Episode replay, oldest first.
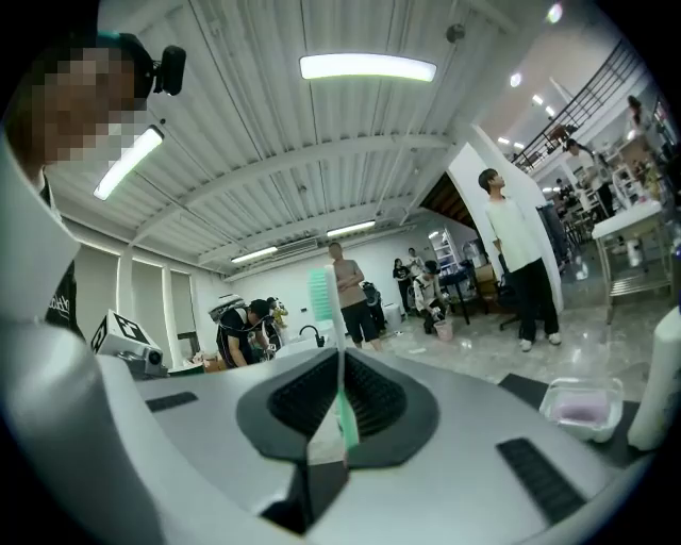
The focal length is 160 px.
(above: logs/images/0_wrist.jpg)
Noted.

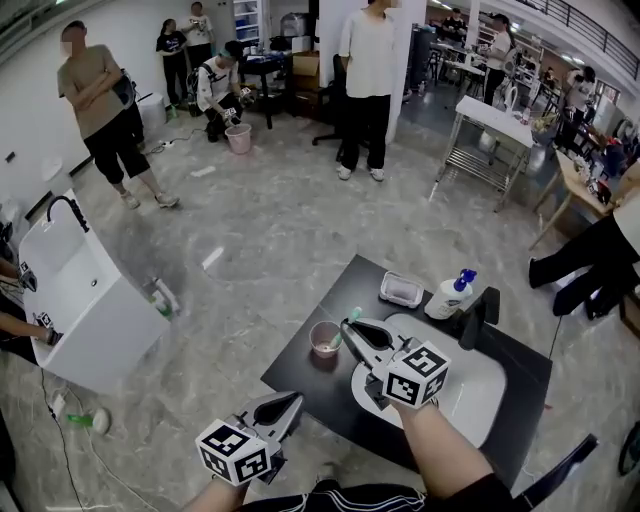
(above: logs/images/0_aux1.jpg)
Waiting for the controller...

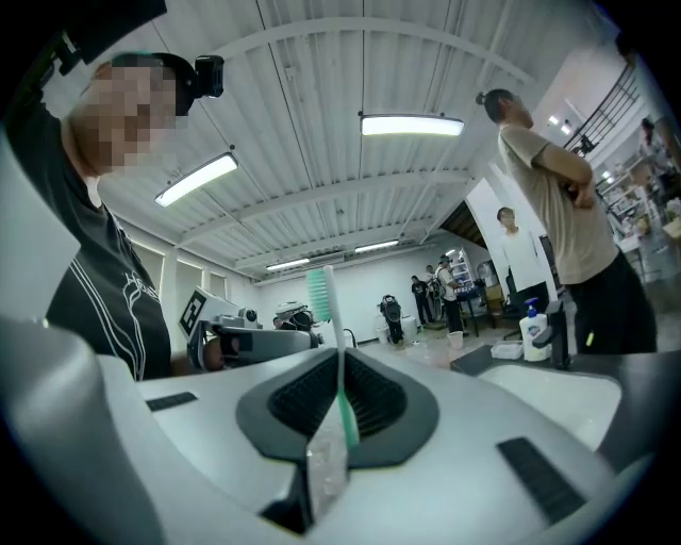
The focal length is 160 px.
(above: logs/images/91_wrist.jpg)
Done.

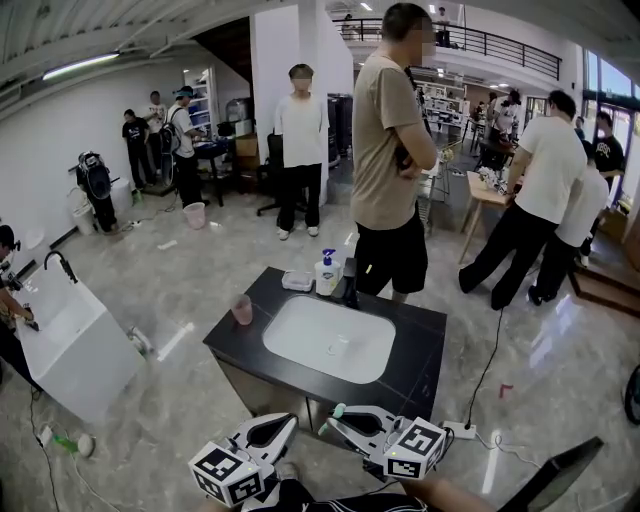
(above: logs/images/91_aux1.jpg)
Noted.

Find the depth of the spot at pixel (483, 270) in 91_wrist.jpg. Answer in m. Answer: 3.23
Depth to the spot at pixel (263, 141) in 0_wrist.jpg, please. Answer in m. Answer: 1.39
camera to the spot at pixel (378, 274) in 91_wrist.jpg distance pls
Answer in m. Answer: 4.56
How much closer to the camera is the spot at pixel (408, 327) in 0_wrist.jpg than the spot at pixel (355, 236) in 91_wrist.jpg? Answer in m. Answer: 0.59
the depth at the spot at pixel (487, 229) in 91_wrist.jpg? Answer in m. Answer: 2.27
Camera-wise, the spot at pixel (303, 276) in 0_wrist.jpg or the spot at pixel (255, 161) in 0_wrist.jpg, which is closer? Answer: spot at pixel (255, 161) in 0_wrist.jpg
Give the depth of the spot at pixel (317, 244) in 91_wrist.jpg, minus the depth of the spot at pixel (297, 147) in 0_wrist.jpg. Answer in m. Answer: 2.14
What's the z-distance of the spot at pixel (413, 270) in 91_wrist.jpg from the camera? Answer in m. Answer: 4.54
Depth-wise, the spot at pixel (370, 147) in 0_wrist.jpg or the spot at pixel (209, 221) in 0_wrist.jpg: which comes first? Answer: spot at pixel (370, 147) in 0_wrist.jpg
